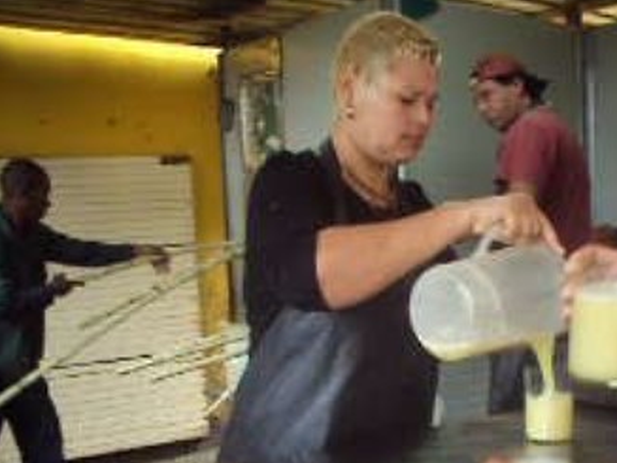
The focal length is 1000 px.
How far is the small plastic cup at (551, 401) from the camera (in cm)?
199.9
